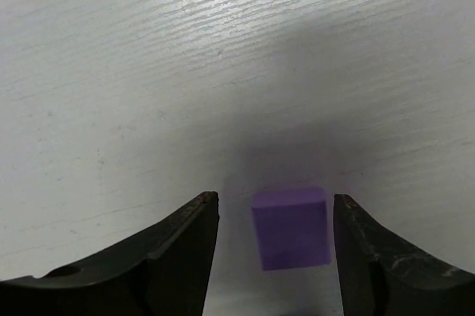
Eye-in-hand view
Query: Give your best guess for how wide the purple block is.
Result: approx. 0.028 meters
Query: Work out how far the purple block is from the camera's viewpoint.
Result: approx. 0.153 meters
